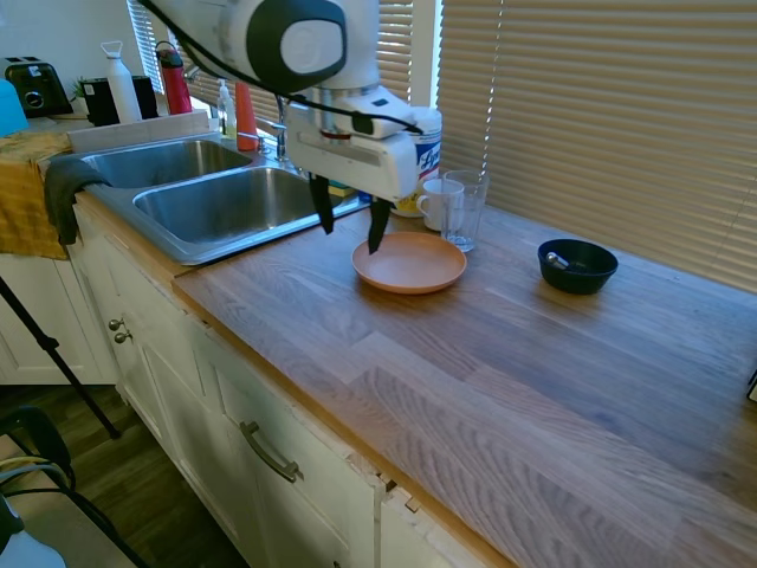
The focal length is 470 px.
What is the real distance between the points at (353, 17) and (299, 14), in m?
0.078
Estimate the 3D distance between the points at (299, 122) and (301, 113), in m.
0.012
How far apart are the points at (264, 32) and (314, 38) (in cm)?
4.7
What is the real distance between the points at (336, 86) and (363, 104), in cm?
3.4
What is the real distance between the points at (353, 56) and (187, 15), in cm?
16.7
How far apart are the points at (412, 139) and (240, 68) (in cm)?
19.9
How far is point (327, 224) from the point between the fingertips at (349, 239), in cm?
4.2
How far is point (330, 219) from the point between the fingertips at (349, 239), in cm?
4.4
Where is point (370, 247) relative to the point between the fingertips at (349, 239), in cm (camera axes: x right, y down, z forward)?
3.1, 1.5, -3.7
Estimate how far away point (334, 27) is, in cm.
43.9
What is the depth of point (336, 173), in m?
0.594
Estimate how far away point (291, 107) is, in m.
0.612
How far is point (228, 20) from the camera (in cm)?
42.3
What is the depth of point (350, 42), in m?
0.477
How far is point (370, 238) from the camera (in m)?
0.621
